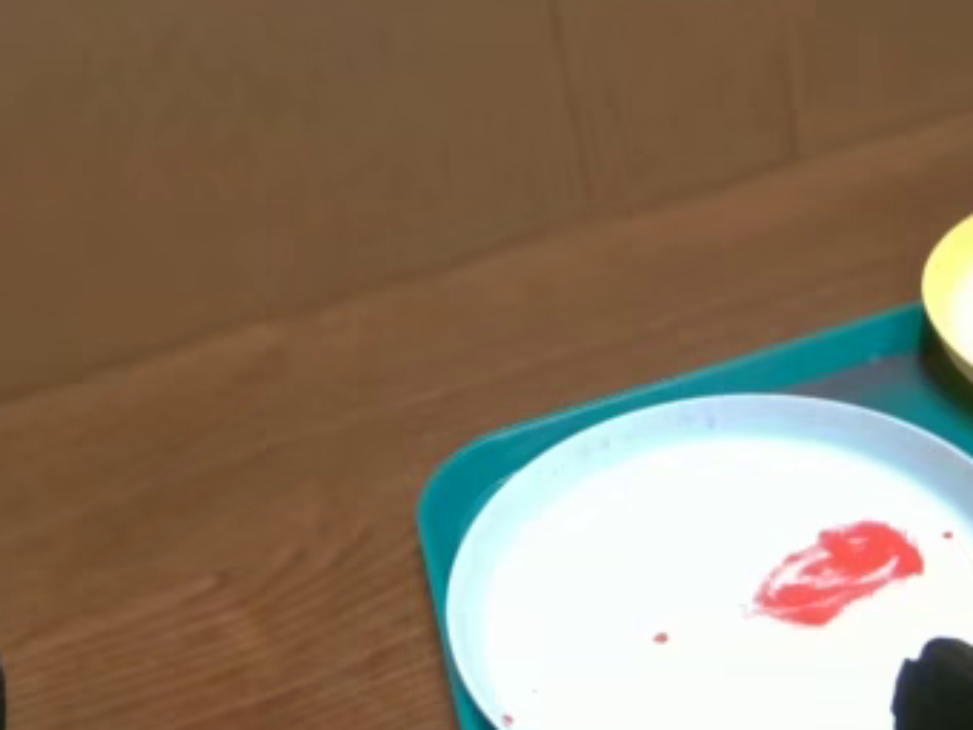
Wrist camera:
Input: camera to the plate located at (731, 551) distance pls
Reply in plain English.
Output: I'd estimate 12.9 in.
Input: gripper to the plate located at (731, 551): go left or go right? Reply in plain English.
Output: My answer: right.
